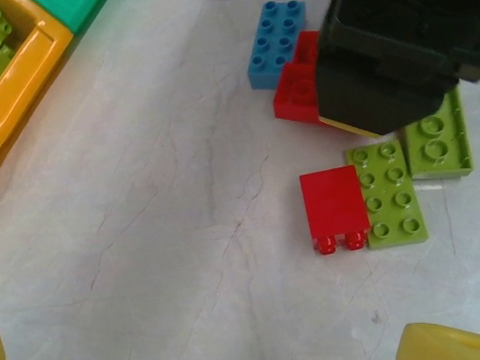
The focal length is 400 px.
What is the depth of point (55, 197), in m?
0.320
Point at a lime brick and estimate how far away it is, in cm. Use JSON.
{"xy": [391, 192], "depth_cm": 23.4}
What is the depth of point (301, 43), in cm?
27.2
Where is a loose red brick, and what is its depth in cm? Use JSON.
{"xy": [334, 205], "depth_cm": 22.0}
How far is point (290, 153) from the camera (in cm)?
27.1
